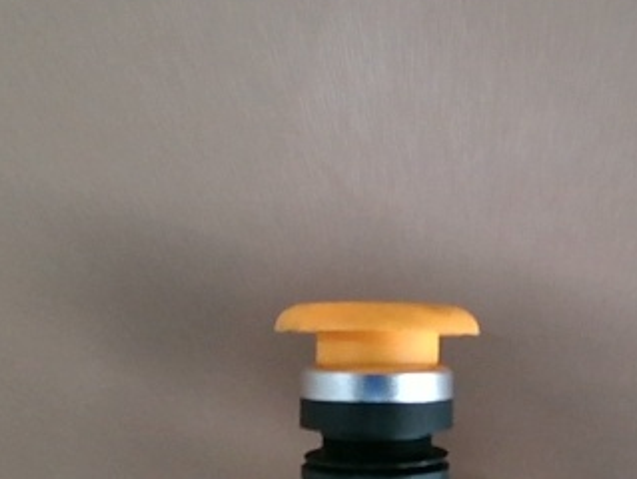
What's the z-distance of the point at (562,278) from the camera (cm)? Number only.
20.4
Checking: how far is the orange cap located at (376,322) from my camera right now (cm)? Number only.
13.4
How far away from the viewer does the point at (108,58) sit (cm)? Number only.
21.9
In this picture, how far from the camera is the point at (520,436) (cm)? Number only.
20.8
What's the camera depth reading for the point at (156,222) (cm)? Number only.
21.9
I'd like to know the distance between the orange cap located at (376,322) and the point at (520,436). Give it in cm. Number only.
9.6
